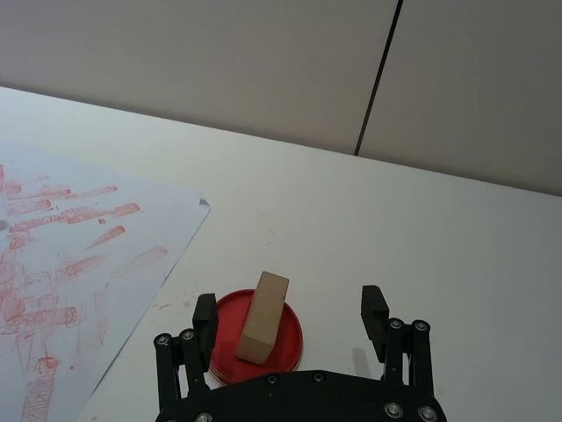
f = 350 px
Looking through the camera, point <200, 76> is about 0.366 m away.
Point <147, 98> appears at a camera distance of 0.398 m.
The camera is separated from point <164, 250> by 0.275 m.
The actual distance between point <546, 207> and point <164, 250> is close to 0.371 m.
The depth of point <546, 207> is 0.347 m.
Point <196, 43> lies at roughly 0.344 m from the camera.
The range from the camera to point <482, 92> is 0.313 m.
